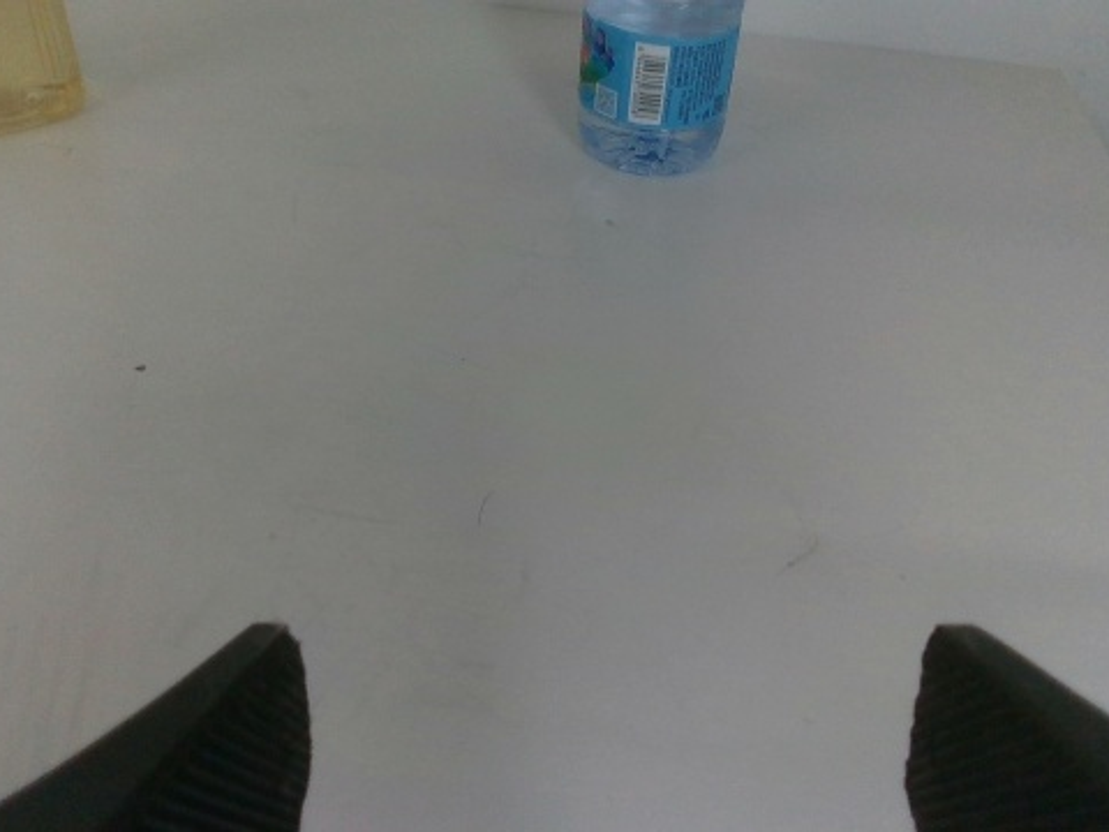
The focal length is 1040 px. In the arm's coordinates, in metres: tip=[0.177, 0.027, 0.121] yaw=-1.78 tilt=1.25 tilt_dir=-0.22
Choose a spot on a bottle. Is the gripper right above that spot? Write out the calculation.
Bottle: pixel (657, 42)
Spot straight below the gripper: below the picture
Offset right in the picture ≈ 0.032 m
Offset up in the picture ≈ 0.359 m
Picture right, in the arm's axes = (cos(yaw), sin(yaw)) = (cos(-1.78), sin(-1.78)) = (-0.208, -0.978)
Picture up, in the arm's axes = (-sin(yaw), cos(yaw)) = (0.978, -0.208)
Move = offset right · picture right + offset up · picture up = 0.032 · (-0.208, -0.978) + 0.359 · (0.978, -0.208) = (0.344, -0.106) m
Goal = tip + move = (0.177, 0.027) + (0.344, -0.106) = (0.521, -0.079) m
Length of the move = √(0.344² + (-0.106)²) = 0.360 m
Lined up (within 0.02 m)? 0.360 ≥ 0.02, so no
